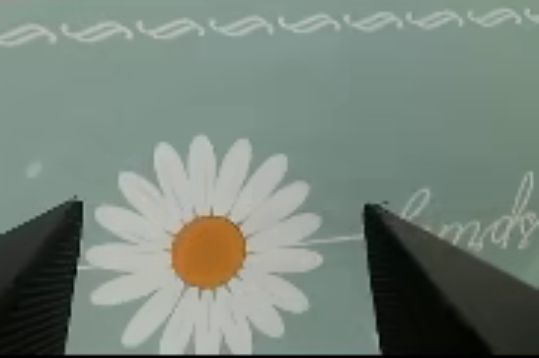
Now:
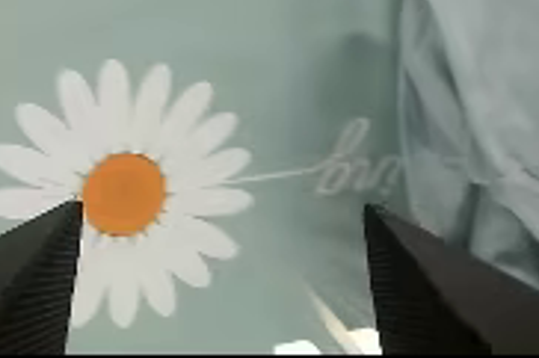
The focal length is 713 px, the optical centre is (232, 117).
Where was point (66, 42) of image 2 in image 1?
[162, 120]
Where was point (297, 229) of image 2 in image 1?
[364, 287]
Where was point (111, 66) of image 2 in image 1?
[199, 140]
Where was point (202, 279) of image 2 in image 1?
[277, 330]
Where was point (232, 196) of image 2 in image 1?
[305, 256]
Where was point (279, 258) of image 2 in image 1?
[347, 314]
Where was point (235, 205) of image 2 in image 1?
[307, 264]
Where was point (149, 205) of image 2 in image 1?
[230, 262]
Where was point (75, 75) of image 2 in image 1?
[169, 147]
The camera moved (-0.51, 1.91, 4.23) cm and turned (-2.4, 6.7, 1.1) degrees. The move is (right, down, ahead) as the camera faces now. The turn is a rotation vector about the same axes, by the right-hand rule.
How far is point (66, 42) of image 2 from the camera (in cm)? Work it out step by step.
Match in image 1: (162, 120)
Lens distortion: small
With the camera's turn undone = (162, 120) rotated by (2.4, -6.7, -1.1) degrees = (76, 92)
Shift in y = 92 − 42 = 50 px
Pixels from centre = 92 − 117 = -25 px
Depth = (focal length × move down − pixels from centre × move ahead) / shift = (713 × 1.91 − (-25) × 4.23) / 50 = (1361.83 − (-105.75)) / 50 = 1467.58 / 50 = 29.4 cm
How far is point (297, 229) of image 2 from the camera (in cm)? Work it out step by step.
Match in image 1: (364, 287)
Lens distortion: small
With the camera's turn undone = (364, 287) rotated by (2.4, -6.7, -1.1) degrees = (281, 252)
Shift in y = 252 − 229 = 23 px
Pixels from centre = 252 − 117 = 135 px
Depth = (focal length × move down − pixels from centre × move ahead) / shift = (713 × 1.91 − 135 × 4.23) / 23 = (1361.83 − 571.05) / 23 = 790.78 / 23 = 34.4 cm
